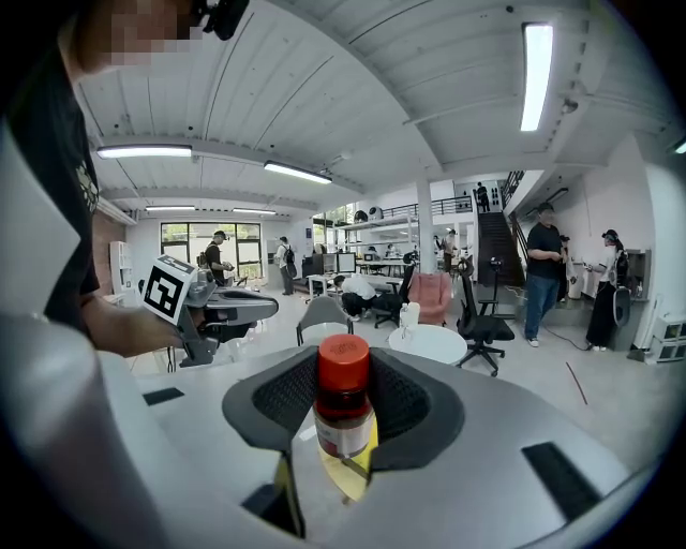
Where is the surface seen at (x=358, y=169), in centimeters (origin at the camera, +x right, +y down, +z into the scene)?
(27.3, -201.3, 294.7)

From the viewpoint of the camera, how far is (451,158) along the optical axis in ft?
7.270

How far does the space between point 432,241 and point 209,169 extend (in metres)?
4.451

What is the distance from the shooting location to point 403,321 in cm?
103.5

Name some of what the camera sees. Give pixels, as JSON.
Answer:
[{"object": "bottle", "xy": [343, 418]}, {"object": "red cap", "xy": [343, 359]}]

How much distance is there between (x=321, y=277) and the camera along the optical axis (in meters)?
3.318

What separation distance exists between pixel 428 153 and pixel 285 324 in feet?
12.437

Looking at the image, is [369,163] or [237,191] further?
[237,191]

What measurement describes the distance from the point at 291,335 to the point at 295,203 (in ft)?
12.378

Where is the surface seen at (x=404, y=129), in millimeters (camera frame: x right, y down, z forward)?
(719, -1704, 1529)

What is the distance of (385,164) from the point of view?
2702mm

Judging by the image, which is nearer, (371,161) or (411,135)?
(411,135)

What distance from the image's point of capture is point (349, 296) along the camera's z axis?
2.802 meters

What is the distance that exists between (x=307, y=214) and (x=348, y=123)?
3736mm

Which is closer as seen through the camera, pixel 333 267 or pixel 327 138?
pixel 327 138

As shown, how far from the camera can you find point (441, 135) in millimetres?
1700

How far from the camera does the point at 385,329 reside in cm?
244.2

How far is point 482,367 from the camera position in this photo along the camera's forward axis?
128.8cm
